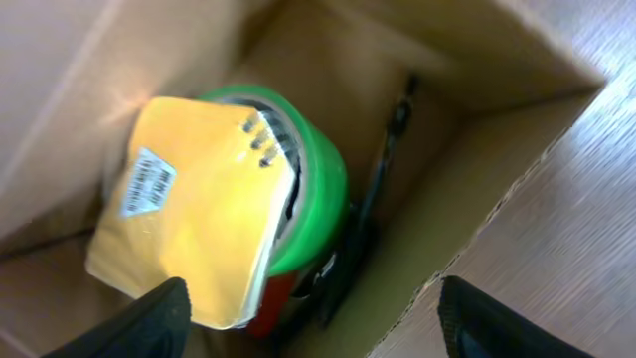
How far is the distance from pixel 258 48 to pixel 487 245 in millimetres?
186

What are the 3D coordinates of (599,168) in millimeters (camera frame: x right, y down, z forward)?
(166, -7, 189)

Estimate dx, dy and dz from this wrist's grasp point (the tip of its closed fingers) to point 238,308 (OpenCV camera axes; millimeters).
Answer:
(-26, 9, 11)

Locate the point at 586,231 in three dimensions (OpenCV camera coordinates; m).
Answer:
(0.162, 0.031, 0.193)

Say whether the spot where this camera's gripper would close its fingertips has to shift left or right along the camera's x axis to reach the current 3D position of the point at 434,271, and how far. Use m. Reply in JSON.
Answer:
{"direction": "right", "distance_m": 0.038}

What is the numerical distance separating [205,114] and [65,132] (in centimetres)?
5.1

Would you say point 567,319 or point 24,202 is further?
point 567,319

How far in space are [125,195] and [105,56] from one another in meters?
0.054

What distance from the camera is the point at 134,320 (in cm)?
6.8

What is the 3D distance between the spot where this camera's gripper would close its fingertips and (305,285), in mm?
98

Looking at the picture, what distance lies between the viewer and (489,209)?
9.8 cm

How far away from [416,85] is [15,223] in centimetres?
20.2

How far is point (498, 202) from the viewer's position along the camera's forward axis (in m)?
0.097

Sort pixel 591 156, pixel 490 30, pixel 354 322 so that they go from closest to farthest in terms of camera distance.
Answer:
1. pixel 490 30
2. pixel 354 322
3. pixel 591 156

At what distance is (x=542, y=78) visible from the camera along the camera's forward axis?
0.350 ft

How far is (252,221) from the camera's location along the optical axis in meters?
0.114

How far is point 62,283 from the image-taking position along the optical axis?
0.142m

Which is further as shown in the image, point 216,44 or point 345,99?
point 345,99

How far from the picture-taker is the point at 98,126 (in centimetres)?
13.3

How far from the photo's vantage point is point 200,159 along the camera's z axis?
0.407ft

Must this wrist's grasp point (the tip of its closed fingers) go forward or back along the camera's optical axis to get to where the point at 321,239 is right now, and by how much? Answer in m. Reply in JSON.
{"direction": "forward", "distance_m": 0.052}

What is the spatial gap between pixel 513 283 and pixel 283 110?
177 millimetres

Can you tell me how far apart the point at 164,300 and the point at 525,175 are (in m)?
0.105

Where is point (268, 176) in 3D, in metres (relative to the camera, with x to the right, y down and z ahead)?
(-0.019, -0.001, 0.119)

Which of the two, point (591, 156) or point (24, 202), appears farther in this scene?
point (591, 156)

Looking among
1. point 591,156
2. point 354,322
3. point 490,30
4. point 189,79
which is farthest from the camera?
point 591,156

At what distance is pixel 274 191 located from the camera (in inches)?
4.66
